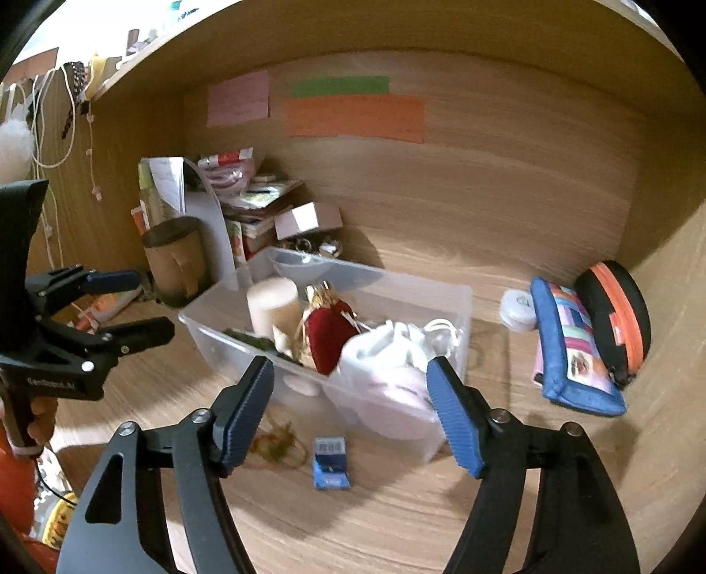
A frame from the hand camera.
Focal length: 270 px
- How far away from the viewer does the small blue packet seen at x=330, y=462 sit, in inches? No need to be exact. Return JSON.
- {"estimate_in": 7}
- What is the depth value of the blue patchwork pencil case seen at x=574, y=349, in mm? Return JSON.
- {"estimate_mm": 203}
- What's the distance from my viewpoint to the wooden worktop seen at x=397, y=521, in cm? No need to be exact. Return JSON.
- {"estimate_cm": 15}
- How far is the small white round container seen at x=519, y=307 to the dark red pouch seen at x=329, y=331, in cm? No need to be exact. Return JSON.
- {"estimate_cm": 26}
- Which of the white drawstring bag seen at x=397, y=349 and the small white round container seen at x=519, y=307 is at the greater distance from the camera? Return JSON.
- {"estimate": "small white round container"}
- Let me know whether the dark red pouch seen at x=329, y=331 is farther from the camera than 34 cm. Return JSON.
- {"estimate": false}
